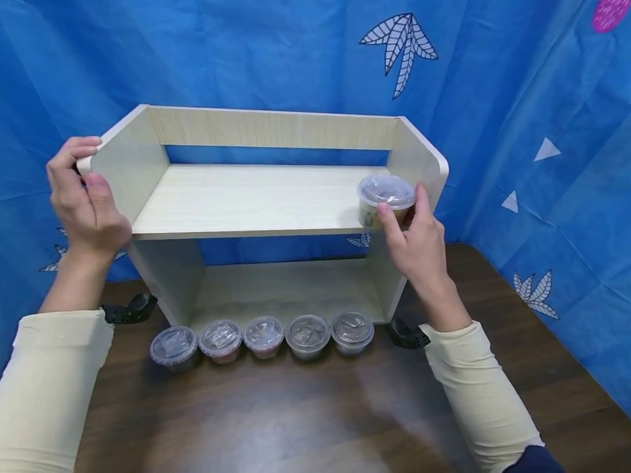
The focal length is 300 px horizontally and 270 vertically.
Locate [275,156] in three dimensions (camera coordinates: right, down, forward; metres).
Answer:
(-0.071, -0.160, 0.555)

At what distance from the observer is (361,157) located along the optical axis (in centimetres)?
57.0

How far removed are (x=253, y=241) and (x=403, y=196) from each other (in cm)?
39.9

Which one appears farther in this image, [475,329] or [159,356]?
[159,356]

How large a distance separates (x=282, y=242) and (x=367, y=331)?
0.297m

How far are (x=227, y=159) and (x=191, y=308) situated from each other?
12.96 inches

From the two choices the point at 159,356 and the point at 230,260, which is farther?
the point at 230,260

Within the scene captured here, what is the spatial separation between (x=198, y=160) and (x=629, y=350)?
82.3cm

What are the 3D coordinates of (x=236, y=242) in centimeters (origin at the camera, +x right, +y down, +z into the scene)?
(-17.3, 1.4, 69.1)

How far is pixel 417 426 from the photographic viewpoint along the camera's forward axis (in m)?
0.474

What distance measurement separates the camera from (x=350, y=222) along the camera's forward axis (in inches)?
17.16

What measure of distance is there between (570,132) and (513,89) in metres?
0.147

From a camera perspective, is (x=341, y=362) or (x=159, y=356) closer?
(x=159, y=356)

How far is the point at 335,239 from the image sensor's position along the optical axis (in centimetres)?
73.8

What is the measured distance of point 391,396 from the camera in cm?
51.2

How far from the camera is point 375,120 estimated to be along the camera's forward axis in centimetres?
50.1

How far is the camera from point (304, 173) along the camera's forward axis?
561 mm

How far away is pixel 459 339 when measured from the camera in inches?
12.66

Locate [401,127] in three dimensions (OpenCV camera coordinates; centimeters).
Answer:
(14.2, -20.0, 48.9)

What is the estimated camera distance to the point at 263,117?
48.3 cm

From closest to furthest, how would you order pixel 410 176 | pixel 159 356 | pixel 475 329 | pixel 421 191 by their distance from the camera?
1. pixel 475 329
2. pixel 421 191
3. pixel 410 176
4. pixel 159 356

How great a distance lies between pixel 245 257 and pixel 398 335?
44.4 cm

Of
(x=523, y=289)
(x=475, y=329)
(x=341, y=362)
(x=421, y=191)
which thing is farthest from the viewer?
(x=523, y=289)
